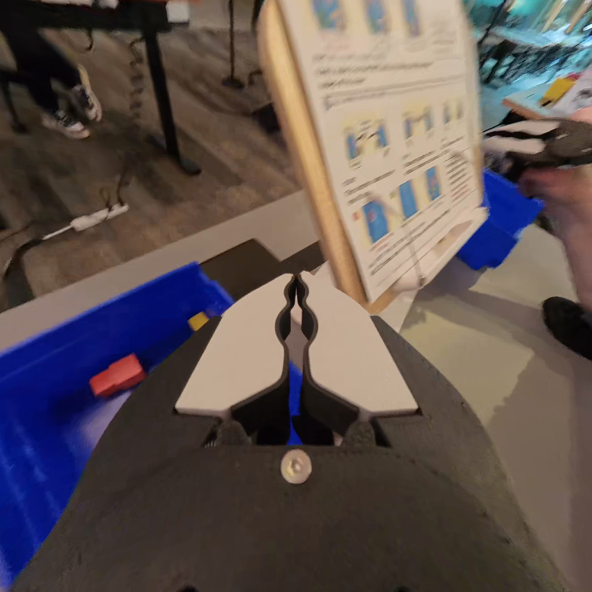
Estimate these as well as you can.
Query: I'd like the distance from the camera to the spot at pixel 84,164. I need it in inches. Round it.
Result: 60
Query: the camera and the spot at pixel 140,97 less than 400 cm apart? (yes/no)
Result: Yes.
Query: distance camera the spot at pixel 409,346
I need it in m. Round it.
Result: 0.08
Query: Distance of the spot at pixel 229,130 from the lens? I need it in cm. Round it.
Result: 211
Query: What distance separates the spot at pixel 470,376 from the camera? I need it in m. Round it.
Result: 0.39
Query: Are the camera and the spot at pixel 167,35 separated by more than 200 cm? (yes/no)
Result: Yes.
